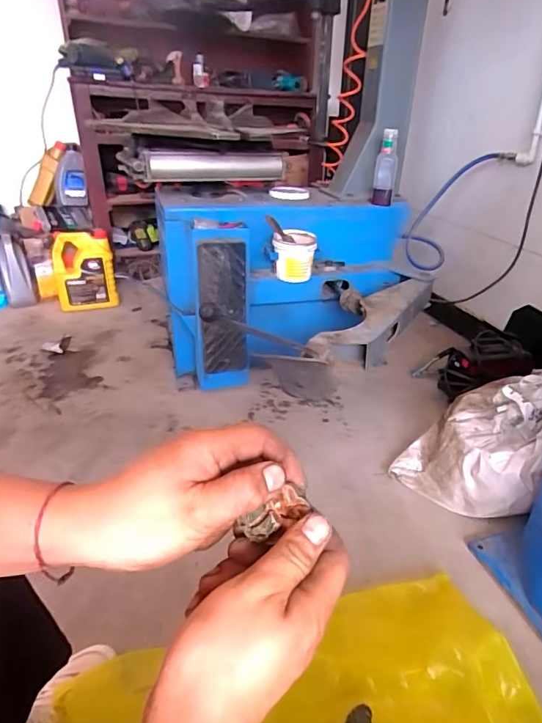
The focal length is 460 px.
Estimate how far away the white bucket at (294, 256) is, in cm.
132.3
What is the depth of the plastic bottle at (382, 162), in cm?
139.7
